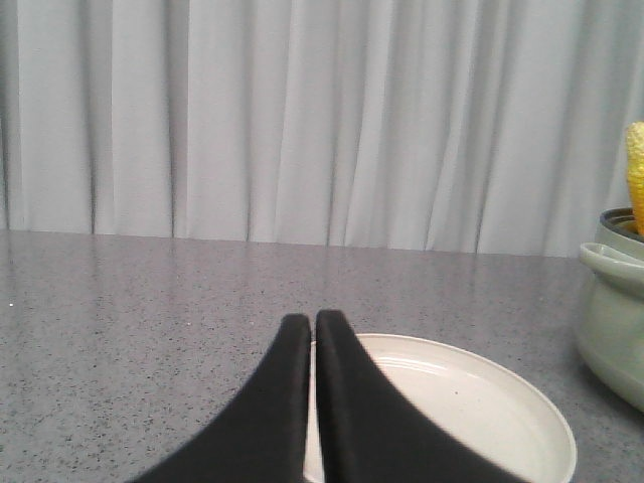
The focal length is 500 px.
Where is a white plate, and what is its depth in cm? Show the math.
Location: (479, 401)
Edges: (375, 334), (575, 464)
Size in the image = sqrt((575 - 375)^2 + (464 - 334)^2) = 239 px
Real size: about 17.1 cm
Depth = focal length * real size / size in the image = 500 * 17.1 / 239 = 35.8 cm
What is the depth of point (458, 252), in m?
0.797
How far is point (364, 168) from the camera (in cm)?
76.1
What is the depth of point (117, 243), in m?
0.740
